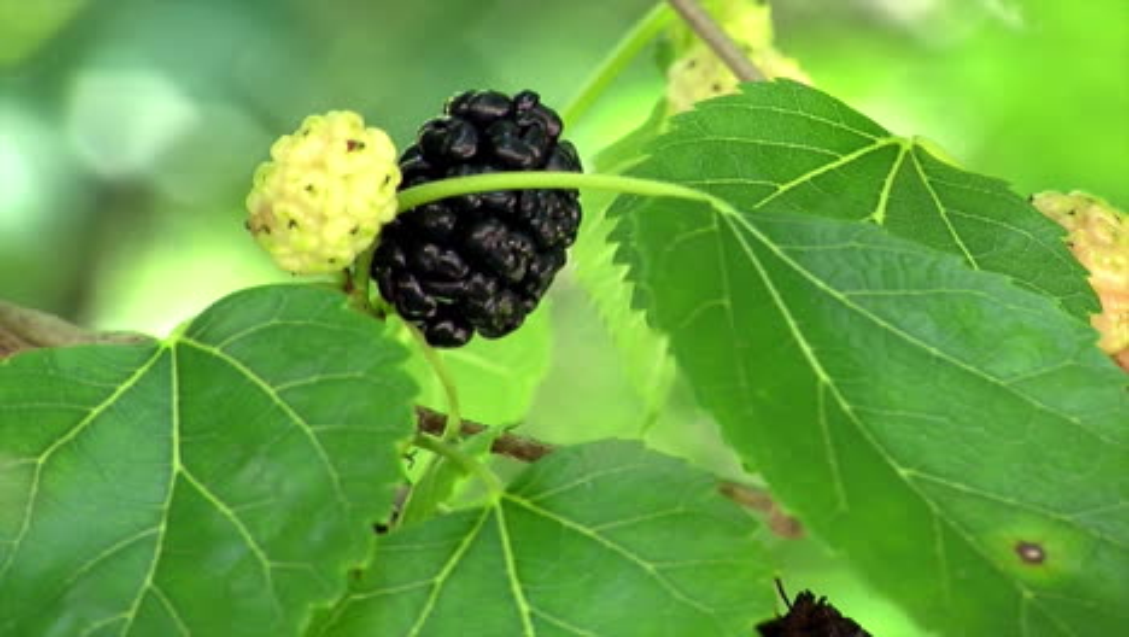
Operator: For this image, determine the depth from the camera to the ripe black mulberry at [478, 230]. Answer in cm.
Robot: 24.7
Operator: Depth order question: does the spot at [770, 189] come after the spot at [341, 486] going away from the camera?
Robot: yep
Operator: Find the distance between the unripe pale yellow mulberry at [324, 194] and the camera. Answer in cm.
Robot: 23.8
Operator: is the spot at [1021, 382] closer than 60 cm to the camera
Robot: yep
